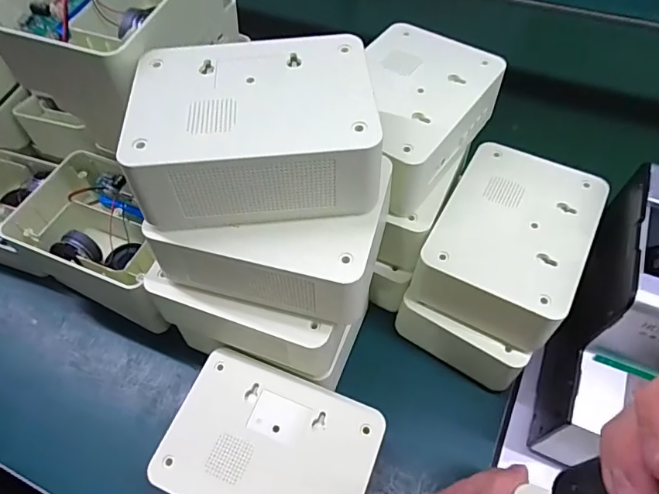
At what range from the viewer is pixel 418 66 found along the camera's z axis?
36.2cm

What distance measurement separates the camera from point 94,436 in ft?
1.229

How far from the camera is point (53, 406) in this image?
0.389 metres

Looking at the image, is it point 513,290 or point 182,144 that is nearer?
point 182,144

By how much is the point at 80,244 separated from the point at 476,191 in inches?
12.59

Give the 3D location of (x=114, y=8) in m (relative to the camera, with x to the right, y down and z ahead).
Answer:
(-0.151, -0.168, 0.321)

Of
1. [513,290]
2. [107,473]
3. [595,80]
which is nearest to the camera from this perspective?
[513,290]

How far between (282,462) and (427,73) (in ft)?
0.981

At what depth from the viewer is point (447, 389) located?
41.5cm

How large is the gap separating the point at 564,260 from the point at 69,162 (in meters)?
0.413

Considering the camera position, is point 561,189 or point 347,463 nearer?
point 347,463

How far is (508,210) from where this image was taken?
35.8 centimetres

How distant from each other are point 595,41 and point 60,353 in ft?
2.667

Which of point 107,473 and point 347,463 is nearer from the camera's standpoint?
point 347,463

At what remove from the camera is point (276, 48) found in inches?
11.11

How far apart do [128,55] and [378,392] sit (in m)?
0.321

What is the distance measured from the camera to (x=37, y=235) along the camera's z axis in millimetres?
374

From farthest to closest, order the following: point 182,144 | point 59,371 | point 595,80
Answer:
point 595,80 > point 59,371 > point 182,144

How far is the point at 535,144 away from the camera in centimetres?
58.0

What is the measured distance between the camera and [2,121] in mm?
446

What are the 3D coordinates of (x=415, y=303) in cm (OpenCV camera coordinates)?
(6.7, 4.4, 37.2)

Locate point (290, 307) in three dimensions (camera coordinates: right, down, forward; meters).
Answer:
(-0.026, 0.039, 0.300)

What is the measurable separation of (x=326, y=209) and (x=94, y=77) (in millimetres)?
167
